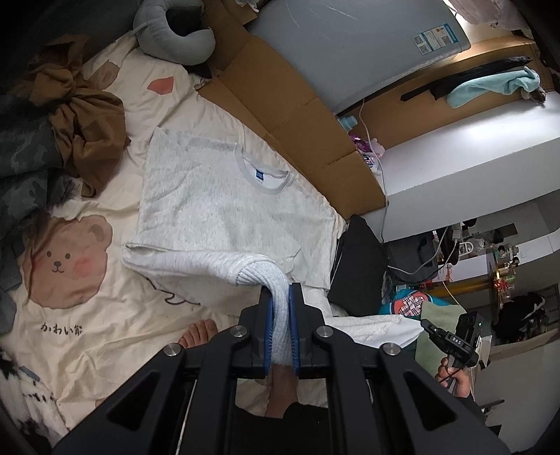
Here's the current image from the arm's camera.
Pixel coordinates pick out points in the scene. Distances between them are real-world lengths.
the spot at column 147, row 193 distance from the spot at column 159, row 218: 5.8 centimeters
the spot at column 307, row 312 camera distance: 10.1 centimeters
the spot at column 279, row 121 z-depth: 68.0 centimeters
